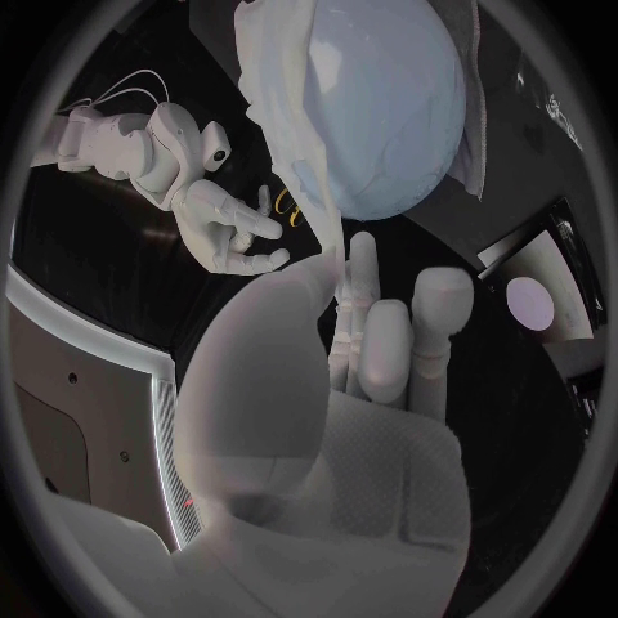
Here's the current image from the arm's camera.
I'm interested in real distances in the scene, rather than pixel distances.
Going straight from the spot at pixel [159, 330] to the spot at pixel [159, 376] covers 0.32 meters.
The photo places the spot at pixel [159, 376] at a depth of 1.13 meters.
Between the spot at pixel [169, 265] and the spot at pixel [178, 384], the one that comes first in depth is the spot at pixel [169, 265].
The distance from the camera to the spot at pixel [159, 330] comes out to 1.19 meters.
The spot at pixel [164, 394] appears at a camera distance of 1.08 meters.
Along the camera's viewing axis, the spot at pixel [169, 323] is 1.22 meters out.
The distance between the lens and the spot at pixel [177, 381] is 1.24 meters.
